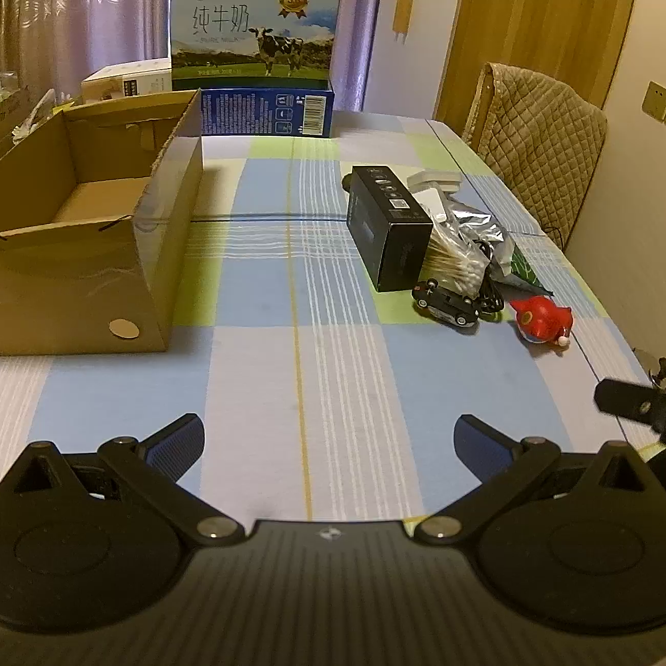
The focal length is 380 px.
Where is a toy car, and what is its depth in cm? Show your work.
Position in the image: (455, 308)
Endpoints: (413, 287), (476, 321)
Apparent size = sqrt((476 - 413)^2 + (321 - 287)^2) = 72 px
Real size: about 6.7 cm
Distance from the camera = focal length * real size / apparent size = 380 * 6.7 / 72 = 35.4 cm
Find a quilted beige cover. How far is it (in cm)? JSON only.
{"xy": [543, 137], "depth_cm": 76.9}
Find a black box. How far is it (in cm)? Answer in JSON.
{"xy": [390, 227], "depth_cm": 32.0}
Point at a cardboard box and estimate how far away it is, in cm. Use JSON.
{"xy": [142, 77], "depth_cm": 50.5}
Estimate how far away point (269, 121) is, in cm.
60.0
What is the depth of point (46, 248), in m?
0.20
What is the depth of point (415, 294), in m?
0.35
